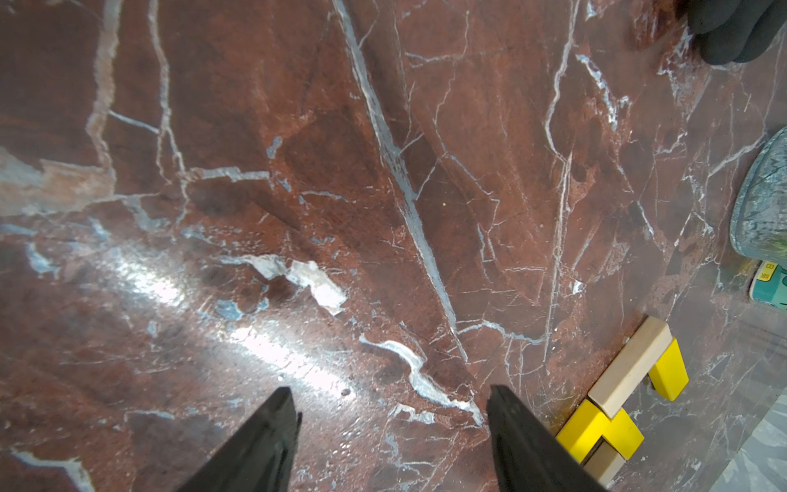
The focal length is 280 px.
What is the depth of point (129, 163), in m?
0.09
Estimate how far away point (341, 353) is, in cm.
13.9
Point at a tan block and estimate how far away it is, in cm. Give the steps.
Position in the image: (640, 352)
Opposite edges: (599, 407), (665, 322)
Span in the image = √((665 − 599)² + (407 − 322)²) = 108 px
Physical span ≈ 9.2 cm
Depth = focal length × physical span / span in the image = 280 × 9.2 / 108 = 23.9 cm
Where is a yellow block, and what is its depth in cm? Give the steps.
Position in the image: (580, 433)
Opposite edges: (568, 419), (597, 441)
Span in the image = √((597 − 568)² + (441 − 419)²) = 36 px
Physical span ≈ 3.2 cm
Depth = focal length × physical span / span in the image = 280 × 3.2 / 36 = 24.9 cm
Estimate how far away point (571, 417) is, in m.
0.25
